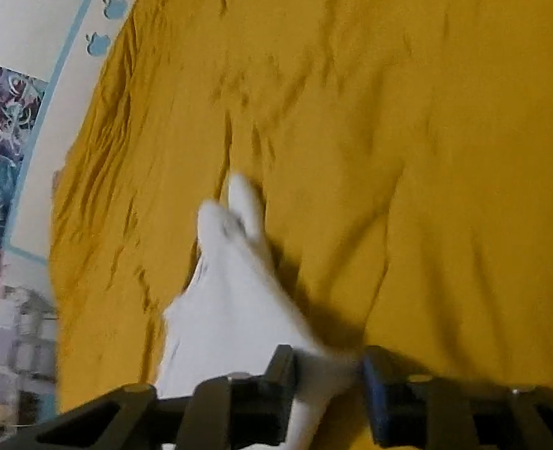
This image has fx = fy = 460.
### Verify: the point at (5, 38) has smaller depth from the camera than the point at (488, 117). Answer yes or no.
No

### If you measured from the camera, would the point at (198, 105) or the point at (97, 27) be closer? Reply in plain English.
Measured from the camera, the closer of the point at (198, 105) and the point at (97, 27) is the point at (198, 105).

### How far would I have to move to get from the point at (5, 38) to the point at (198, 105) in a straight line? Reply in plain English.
Between the point at (5, 38) and the point at (198, 105), the distance is 157 centimetres.

